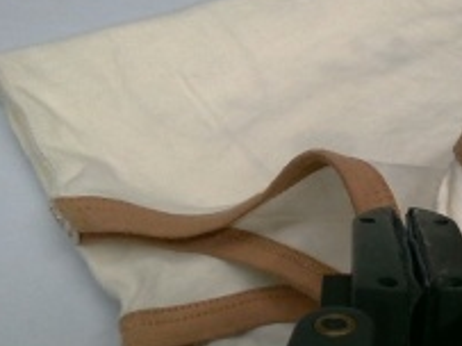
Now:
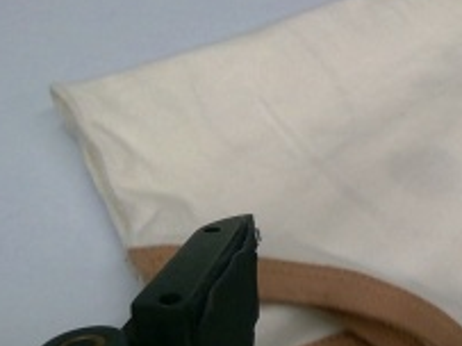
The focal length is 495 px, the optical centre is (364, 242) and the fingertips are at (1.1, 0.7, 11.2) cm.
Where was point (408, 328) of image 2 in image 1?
[310, 284]
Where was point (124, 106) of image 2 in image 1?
[48, 75]
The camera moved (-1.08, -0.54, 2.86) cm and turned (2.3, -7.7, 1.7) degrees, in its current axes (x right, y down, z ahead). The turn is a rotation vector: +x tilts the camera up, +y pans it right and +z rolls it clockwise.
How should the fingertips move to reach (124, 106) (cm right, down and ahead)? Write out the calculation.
Same point in image 1: (48, 75)
Lens distortion: small, but the shift is too small to rely on once the turn is undone
Depth by eye ≈ 16.7 cm
Right of the camera = (x - centre x) * depth / focal length = (124 - 364) * 16.7 / 495 = -8.1 cm
Down from the camera = (y - centre y) * depth / focal length = (106 - 242) * 16.7 / 495 = -4.6 cm
Offset = (right, down, depth) - fingertips = (-8.1, -4.6, 16.7) - (1.1, 0.7, 11.2) = (-9.2, -5.3, 5.5) cm
Between the fingers? no
